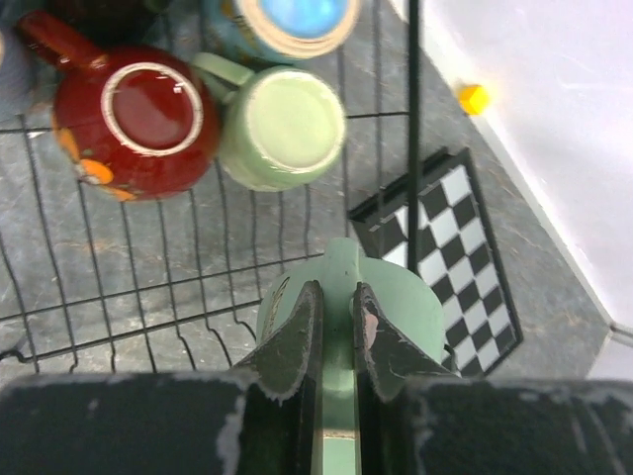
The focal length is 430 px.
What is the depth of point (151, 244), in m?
0.37
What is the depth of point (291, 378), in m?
0.07
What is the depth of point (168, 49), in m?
0.35
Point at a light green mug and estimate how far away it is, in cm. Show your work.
Location: (282, 142)
Opposite edges: (223, 126), (337, 97)
Span in pixels = √((337 - 223)² + (126 - 97)²) = 118 px
Actual span ≈ 8.4 cm
Depth = focal length · actual span / span in pixels = 430 · 8.4 / 118 = 30.6 cm
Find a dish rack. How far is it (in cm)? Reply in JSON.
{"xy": [78, 282], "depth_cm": 35.0}
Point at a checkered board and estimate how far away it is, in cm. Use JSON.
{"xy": [460, 266], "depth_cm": 52.6}
